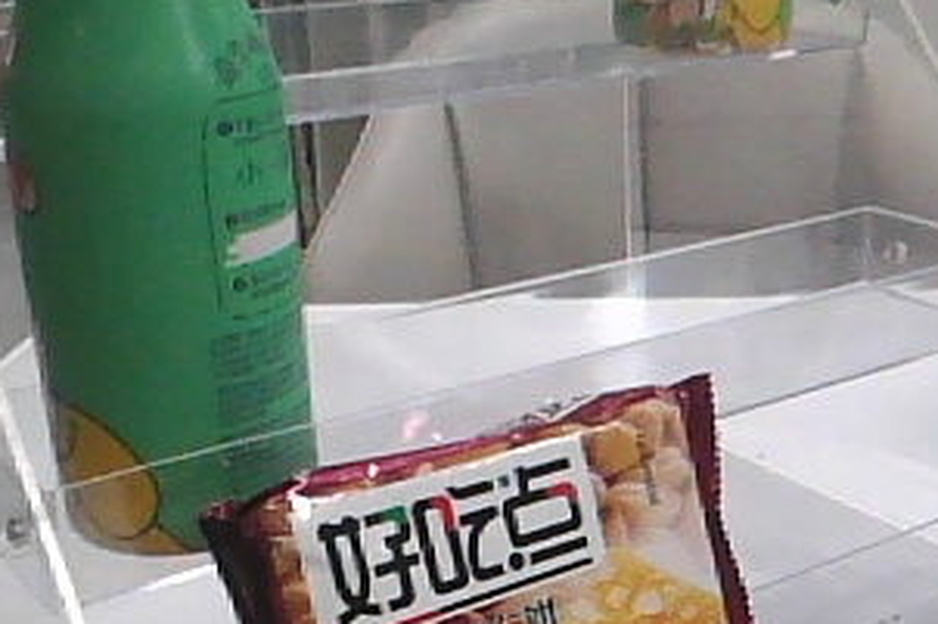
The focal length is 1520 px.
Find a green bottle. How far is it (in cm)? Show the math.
Location: (144, 100)
Endpoints: (7, 160), (284, 122)
Size in pixels = √((284 - 7)² + (160 - 122)²) = 280 px
Actual size ≈ 6.3 cm
Distance = focal length × actual size / size in pixels = 1520 × 6.3 / 280 = 34.2 cm
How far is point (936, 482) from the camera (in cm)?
66.3
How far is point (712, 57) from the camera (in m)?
0.537
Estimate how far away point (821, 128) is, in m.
1.094
